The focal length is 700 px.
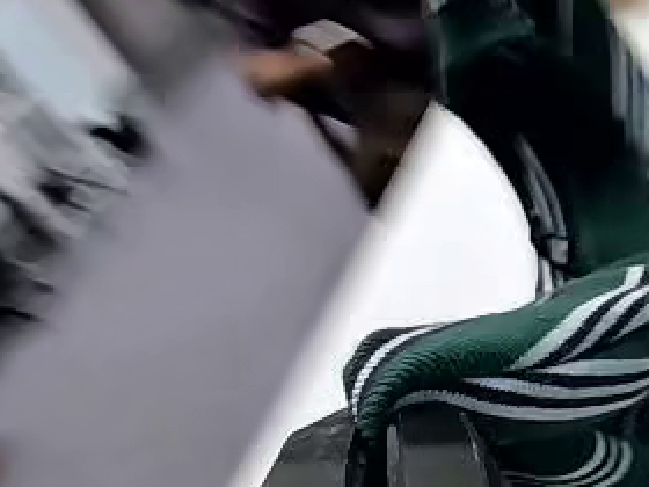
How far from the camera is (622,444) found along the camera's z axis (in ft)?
0.344

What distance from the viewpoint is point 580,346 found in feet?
0.313

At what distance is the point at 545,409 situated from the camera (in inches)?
3.68

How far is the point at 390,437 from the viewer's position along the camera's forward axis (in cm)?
7.8

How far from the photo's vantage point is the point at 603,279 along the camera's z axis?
10.2 cm

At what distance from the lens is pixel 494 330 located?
94 millimetres

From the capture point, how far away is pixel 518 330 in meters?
0.094
